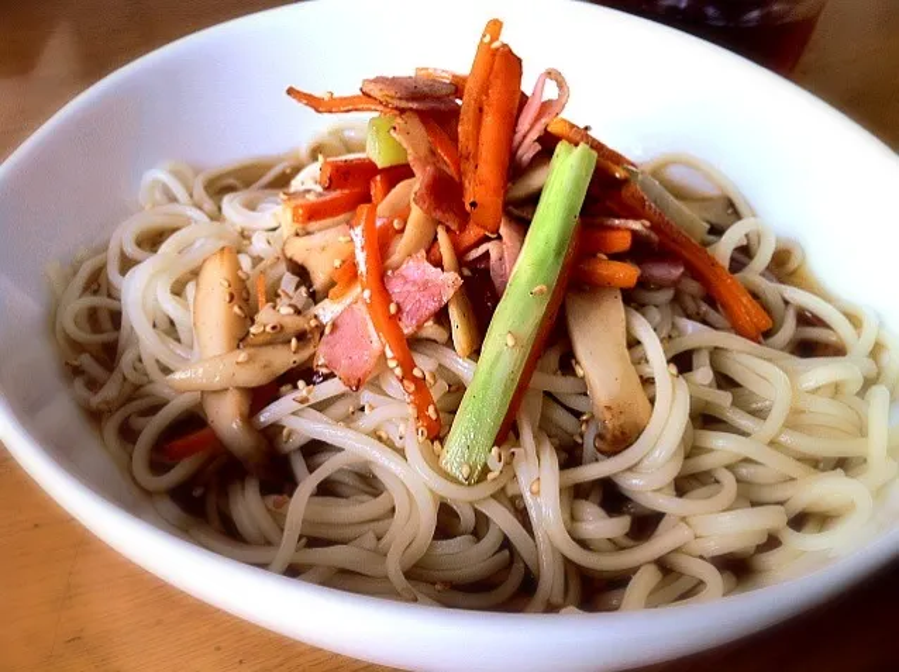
The true width of the chopped vegetable garnish at x=520, y=317 is 1.0 centimeters.
The distance from the orange carrot julienne at x=389, y=319 to the cooked bacon slice at x=358, y=327 is 0.7 centimeters.
By real-world size, the winner out of the chopped vegetable garnish at x=520, y=317 and the orange carrot julienne at x=389, y=319 is the chopped vegetable garnish.
A straight line from the chopped vegetable garnish at x=520, y=317 to the sliced mushroom at x=221, y=341 would be 6.2 centimeters long.
Taking its longest dimension, the sliced mushroom at x=221, y=341 measures about 4.4 centimeters.
